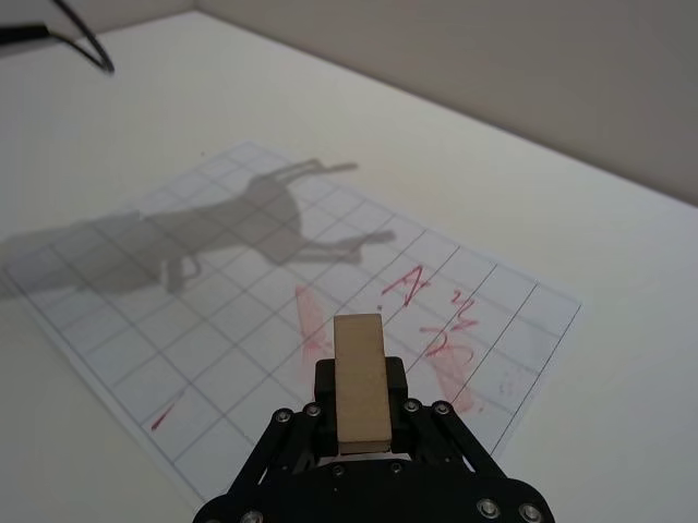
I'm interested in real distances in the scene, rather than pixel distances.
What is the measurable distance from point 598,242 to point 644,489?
0.516 ft

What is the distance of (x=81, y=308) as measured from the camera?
24.8cm

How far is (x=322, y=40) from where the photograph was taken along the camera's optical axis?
49.4 centimetres

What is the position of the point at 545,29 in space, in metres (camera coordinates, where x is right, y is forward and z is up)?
(0.153, 0.329, 0.180)

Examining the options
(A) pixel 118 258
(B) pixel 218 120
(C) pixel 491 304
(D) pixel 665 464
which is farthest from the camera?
(B) pixel 218 120

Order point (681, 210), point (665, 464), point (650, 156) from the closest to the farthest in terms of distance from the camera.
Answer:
point (665, 464) → point (681, 210) → point (650, 156)

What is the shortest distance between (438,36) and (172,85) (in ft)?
0.91

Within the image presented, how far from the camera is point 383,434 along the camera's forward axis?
0.14 m

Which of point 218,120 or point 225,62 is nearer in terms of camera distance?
point 218,120

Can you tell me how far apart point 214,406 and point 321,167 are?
0.674ft

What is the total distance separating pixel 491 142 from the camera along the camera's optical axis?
14.41 inches

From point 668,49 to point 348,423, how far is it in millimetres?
321

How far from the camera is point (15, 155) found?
36.9 centimetres

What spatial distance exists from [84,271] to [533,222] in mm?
300

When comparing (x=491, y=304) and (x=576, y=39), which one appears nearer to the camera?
(x=491, y=304)

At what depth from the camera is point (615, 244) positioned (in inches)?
11.16

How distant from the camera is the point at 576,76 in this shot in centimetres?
33.2

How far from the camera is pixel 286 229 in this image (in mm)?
293

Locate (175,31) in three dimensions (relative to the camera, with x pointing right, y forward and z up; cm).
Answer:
(-22.6, 55.8, 30.3)

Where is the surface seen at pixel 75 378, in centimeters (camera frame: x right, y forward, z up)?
(-13.9, 21.7, -6.0)

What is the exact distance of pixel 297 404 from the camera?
0.21m

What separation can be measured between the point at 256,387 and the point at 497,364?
12.3cm

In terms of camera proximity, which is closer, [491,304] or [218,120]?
[491,304]
